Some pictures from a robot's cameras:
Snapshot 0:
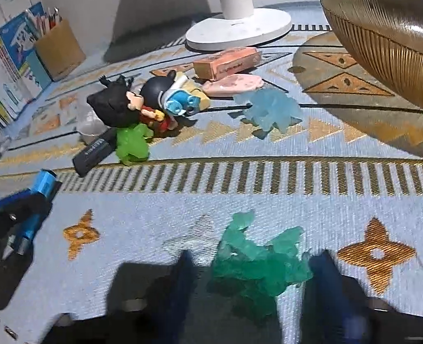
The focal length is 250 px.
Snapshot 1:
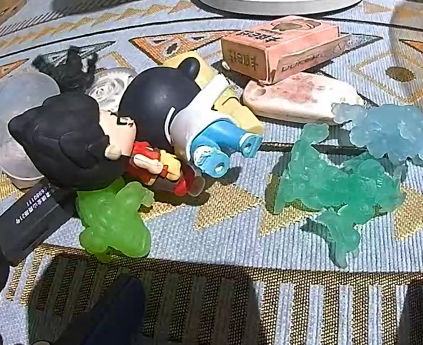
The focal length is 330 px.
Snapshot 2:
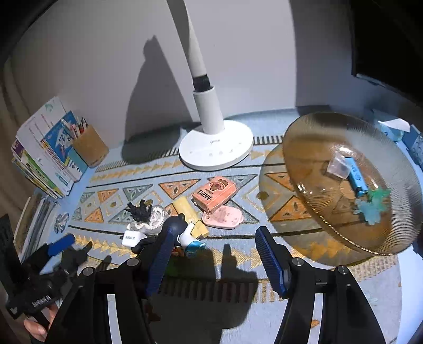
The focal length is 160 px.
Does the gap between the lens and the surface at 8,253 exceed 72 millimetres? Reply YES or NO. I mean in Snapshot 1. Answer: YES
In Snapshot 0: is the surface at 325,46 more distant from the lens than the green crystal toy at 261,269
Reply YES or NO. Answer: YES
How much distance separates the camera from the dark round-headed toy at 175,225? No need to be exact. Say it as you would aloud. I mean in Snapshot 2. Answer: Two hundred two millimetres
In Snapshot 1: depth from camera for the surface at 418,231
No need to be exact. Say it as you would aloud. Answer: One hundred nine millimetres
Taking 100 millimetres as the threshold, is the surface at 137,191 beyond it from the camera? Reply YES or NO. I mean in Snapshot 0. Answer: YES
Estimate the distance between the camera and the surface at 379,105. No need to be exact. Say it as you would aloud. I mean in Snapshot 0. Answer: One hundred seventy-three millimetres
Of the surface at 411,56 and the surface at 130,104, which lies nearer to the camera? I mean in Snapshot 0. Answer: The surface at 411,56
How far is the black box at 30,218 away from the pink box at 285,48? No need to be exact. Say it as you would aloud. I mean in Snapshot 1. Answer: One hundred forty-three millimetres
